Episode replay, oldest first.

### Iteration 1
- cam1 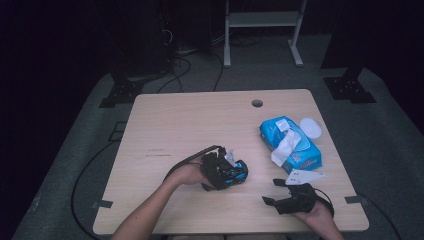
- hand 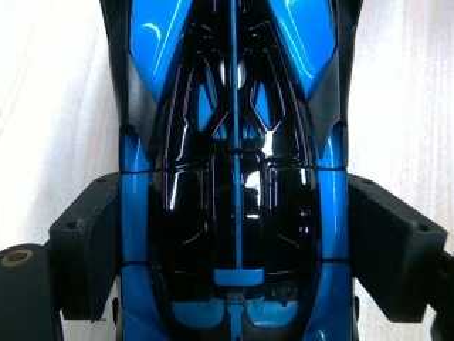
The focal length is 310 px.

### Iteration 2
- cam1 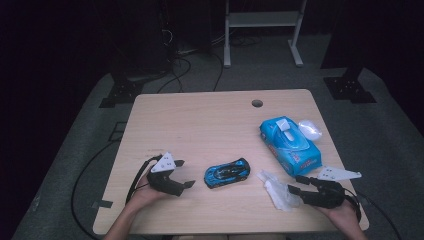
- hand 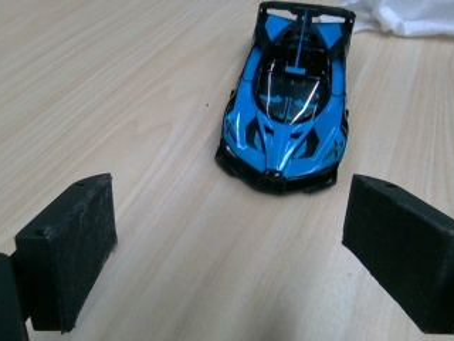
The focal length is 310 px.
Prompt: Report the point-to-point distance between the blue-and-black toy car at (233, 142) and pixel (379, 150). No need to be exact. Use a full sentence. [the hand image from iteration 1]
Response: A string stretched from the blue-and-black toy car at (233, 142) to pixel (379, 150) would measure 8cm.

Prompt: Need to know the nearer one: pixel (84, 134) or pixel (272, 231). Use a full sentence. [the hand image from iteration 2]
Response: Comparing pixel (84, 134) and pixel (272, 231), the smaller distance from the camera belongs to pixel (272, 231).

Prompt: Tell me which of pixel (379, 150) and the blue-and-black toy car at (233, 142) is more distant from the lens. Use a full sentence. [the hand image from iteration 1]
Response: Between pixel (379, 150) and the blue-and-black toy car at (233, 142), the greater distance from the camera belongs to pixel (379, 150).

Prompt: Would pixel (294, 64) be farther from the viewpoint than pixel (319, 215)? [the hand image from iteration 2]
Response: yes

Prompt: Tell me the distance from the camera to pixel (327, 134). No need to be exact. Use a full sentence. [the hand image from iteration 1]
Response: Along the camera's viewing axis, pixel (327, 134) is 8cm out.

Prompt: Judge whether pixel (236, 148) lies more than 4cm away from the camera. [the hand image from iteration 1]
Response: yes

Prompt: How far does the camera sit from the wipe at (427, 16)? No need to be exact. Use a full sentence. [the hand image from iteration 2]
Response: The wipe at (427, 16) has a depth from the camera of 28cm.

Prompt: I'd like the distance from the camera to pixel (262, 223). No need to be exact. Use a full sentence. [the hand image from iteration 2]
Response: As far as I can tell, pixel (262, 223) is 16cm from the camera.

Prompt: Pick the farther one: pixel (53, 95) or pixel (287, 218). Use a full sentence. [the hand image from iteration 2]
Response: Seen from the camera, of pixel (53, 95) and pixel (287, 218) the further one is pixel (53, 95).

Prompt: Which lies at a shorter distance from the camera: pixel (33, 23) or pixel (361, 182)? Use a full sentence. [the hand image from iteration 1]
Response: Between pixel (33, 23) and pixel (361, 182), the one more in the foreground is pixel (361, 182).

